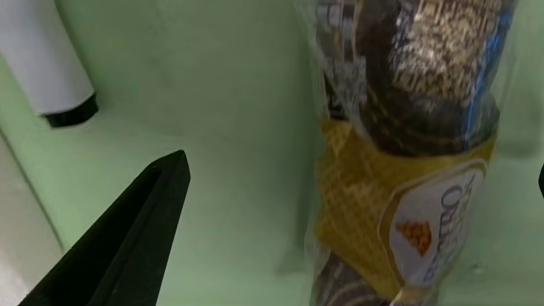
Depth to point (422,292), please. Use a full sentence. The range from the camera to point (422,292) is 11.4 cm.
How far away from the viewer does point (55,144) sit? Use a full sentence. From where the picture was taken, point (55,144) is about 14.9 cm away.
Compare point (20,263) with point (391,16): which one is closer to the camera? Use a full sentence. Comparing point (20,263) with point (391,16), the nearer to the camera is point (391,16).
